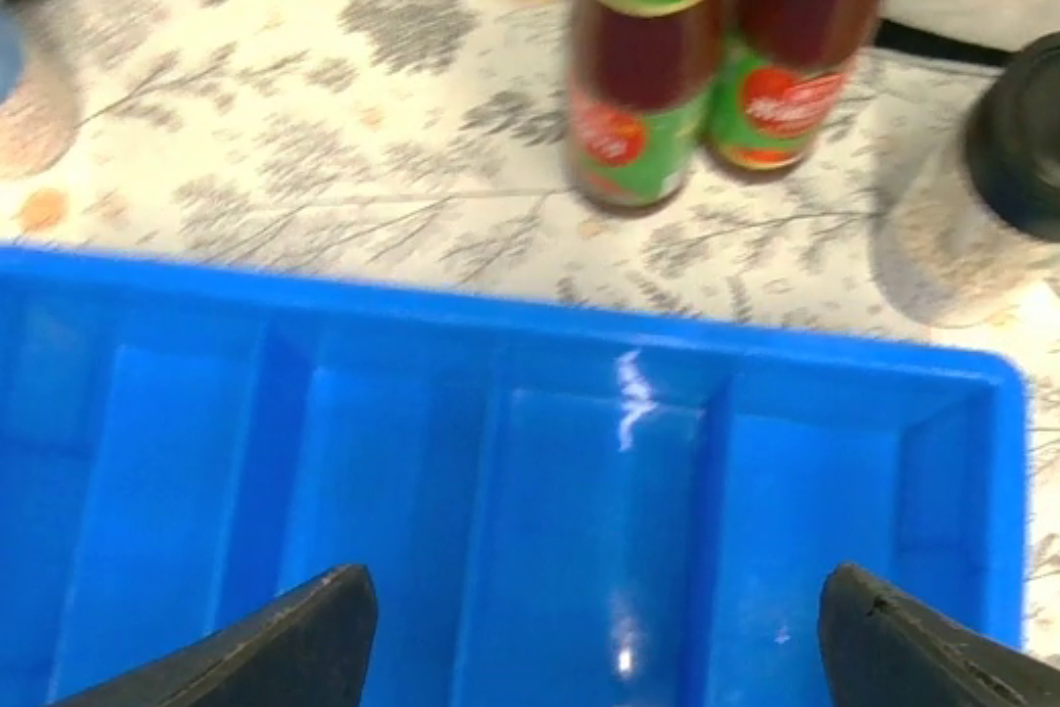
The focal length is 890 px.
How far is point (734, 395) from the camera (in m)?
0.306
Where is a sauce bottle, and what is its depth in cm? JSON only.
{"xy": [807, 68], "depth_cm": 29.9}
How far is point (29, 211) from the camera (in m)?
0.371
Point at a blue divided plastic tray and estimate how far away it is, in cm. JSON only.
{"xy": [603, 481], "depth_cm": 35.7}
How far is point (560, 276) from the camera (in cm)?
37.3
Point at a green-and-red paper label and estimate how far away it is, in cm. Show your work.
Location: (634, 148)
Edges: (569, 145), (692, 147)
Size in the image = sqrt((692 - 569)**2 + (147 - 145)**2) = 123 px
Physical size ~ 4.7 cm
Distance = focal length * physical size / size in the image = 890 * 4.7 / 123 = 34.0 cm
